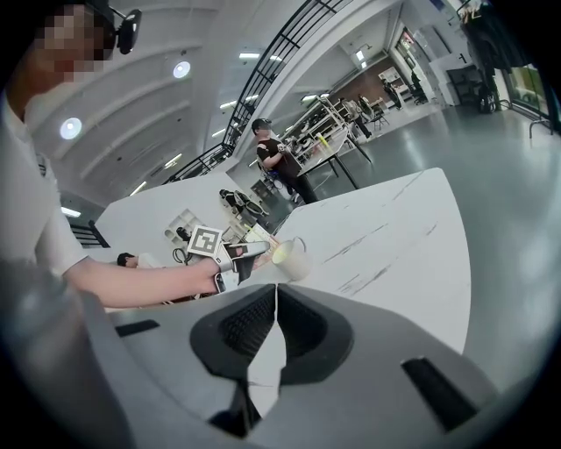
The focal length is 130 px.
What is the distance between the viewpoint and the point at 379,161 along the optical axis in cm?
185.5

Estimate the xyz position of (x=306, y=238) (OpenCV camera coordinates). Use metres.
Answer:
(0.101, 0.067, 0.489)

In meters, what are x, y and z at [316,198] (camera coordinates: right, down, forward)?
(0.509, -0.316, 1.804)

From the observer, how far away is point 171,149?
561.6cm

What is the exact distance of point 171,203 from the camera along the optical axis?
305.0 cm

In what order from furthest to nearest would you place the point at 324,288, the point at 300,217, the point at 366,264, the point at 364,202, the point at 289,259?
1. the point at 300,217
2. the point at 364,202
3. the point at 289,259
4. the point at 324,288
5. the point at 366,264

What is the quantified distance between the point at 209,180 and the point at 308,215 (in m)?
4.153

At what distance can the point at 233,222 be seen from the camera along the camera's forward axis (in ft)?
12.472

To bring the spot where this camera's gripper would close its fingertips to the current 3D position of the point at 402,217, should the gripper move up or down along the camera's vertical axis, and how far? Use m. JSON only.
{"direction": "up", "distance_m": 0.061}

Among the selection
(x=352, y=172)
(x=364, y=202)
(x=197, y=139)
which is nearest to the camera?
(x=364, y=202)

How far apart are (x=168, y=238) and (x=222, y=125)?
25.030 feet

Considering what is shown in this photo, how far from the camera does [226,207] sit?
3892 millimetres

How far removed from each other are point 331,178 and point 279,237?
8.552 ft

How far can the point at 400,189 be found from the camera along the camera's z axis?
0.301 m

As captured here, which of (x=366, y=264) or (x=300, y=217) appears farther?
(x=300, y=217)

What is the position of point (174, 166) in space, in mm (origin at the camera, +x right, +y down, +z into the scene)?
(-6496, -3414, 6622)

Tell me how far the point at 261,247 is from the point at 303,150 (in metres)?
4.492

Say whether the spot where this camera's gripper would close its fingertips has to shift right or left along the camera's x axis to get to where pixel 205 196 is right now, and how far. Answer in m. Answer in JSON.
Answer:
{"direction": "left", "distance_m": 2.196}

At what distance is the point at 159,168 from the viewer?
5.843 metres

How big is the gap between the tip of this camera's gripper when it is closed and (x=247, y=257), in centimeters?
22.7

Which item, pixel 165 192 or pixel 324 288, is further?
pixel 165 192

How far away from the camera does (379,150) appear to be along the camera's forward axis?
6.991 ft

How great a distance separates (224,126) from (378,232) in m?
9.957

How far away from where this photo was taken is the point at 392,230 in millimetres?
253

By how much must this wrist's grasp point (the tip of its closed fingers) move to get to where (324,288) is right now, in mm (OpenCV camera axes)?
(113, 106, 175)

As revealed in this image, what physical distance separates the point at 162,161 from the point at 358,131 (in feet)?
31.322

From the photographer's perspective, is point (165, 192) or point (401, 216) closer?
point (401, 216)
